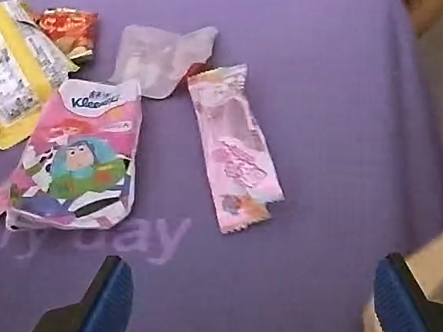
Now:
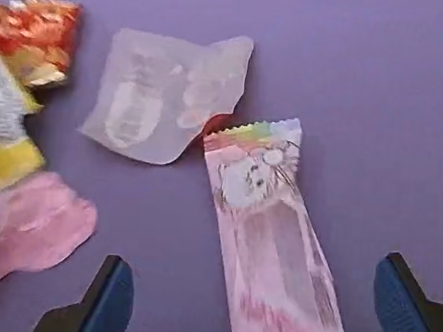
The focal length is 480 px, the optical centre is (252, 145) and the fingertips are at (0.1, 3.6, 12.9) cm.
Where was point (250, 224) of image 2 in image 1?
[216, 113]
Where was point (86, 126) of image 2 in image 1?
[110, 81]
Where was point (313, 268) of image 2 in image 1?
[251, 127]
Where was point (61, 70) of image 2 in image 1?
[89, 50]
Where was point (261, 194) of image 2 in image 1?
[222, 97]
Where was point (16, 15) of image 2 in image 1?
[53, 17]
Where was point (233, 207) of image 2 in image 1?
[206, 107]
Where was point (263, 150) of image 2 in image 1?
[223, 79]
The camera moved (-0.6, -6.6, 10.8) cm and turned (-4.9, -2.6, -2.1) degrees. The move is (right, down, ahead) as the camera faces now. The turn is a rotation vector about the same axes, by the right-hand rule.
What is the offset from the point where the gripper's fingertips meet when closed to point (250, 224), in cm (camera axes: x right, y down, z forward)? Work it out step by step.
In image 1: (216, 113)
Lens distortion: small
Without the rotation = (216, 113) rotated by (4.9, 2.6, 2.1) degrees = (240, 71)
Parallax in y = 71 - 224 = -153 px
Pixels from centre = 71 - 145 = -74 px
Depth = (focal length · move down - pixels from centre · move ahead) / parallax = (480 · (-6.6) - (-74) · 10.8) / (-153) = (-3168 - (-799.2)) / (-153) = -2368.8 / (-153) = 15.5 cm
Right of the camera = (x - centre x) · depth / focal length = (250 - 252) · 15.5 / 480 = -0.1 cm
Down from the camera = (y - centre y) · depth / focal length = (224 - 145) · 15.5 / 480 = 2.6 cm
Offset = (right, down, depth) - fingertips = (-0.1, 2.6, 15.5) - (0.1, 3.6, 12.9) = (-0.2, -1.0, 2.6) cm
Is that point where the fingertips would close? no
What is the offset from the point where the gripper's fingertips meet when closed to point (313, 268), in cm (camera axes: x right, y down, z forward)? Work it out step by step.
In image 1: (251, 127)
Lens distortion: small
Without the rotation = (251, 127) rotated by (4.9, 2.6, 2.1) degrees = (274, 86)
Parallax in y = 86 - 268 = -182 px
Pixels from centre = 86 - 145 = -59 px
Depth = (focal length · move down - pixels from centre · move ahead) / parallax = (480 · (-6.6) - (-59) · 10.8) / (-182) = (-3168 - (-637.2)) / (-182) = -2530.8 / (-182) = 13.9 cm
Right of the camera = (x - centre x) · depth / focal length = (313 - 252) · 13.9 / 480 = 1.8 cm
Down from the camera = (y - centre y) · depth / focal length = (268 - 145) · 13.9 / 480 = 3.6 cm
Offset = (right, down, depth) - fingertips = (1.8, 3.6, 13.9) - (0.1, 3.6, 12.9) = (1.7, 0.0, 1.0) cm
Is that point where the fingertips would close? maybe
